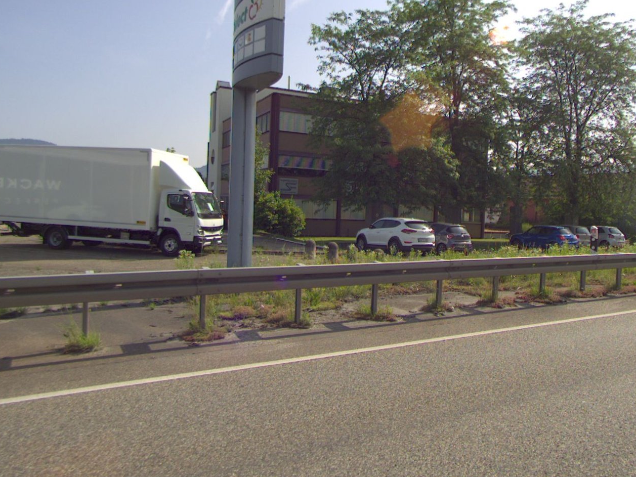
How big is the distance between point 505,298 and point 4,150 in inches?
680

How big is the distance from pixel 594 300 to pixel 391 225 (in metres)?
12.9

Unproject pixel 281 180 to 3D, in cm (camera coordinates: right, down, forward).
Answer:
(-259, -405, 3598)

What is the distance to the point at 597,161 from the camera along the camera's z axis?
3668 centimetres

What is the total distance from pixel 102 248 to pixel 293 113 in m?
21.7

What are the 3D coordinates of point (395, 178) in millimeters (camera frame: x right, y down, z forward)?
(4241, -3152, 26802)

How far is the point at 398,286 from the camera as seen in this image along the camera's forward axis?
33.0 feet

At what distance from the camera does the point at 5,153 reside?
17.7 meters

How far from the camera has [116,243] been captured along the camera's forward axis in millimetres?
18854

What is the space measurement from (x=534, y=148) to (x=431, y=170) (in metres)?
17.9

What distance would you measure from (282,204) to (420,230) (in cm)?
1329

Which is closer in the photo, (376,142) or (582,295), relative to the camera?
(582,295)

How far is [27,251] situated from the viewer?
1564cm

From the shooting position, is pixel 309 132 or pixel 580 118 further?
pixel 580 118

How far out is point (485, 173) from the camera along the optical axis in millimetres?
28430

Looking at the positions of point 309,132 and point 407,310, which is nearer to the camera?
point 407,310

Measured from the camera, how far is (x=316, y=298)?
829cm

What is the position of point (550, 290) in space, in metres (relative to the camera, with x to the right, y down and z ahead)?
(4.49, 0.97, 9.49)

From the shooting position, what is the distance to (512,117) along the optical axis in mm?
33249

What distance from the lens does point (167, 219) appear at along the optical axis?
658 inches

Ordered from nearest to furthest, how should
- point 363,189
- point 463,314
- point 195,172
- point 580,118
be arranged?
point 463,314
point 195,172
point 363,189
point 580,118

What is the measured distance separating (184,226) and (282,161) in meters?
20.0

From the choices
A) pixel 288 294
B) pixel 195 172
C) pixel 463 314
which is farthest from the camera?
pixel 195 172
